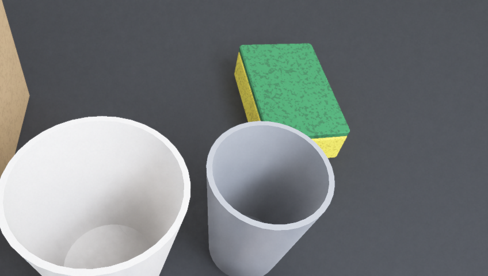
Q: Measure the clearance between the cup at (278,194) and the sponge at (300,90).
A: 41 mm
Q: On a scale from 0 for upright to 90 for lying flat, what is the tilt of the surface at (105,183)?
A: 8°
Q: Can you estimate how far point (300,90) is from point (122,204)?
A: 162 mm
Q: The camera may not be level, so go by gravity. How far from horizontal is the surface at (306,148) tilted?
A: 83°
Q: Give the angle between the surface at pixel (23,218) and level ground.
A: 82°
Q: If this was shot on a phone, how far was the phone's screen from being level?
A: 39°
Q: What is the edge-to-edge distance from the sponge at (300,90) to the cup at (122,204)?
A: 95 mm
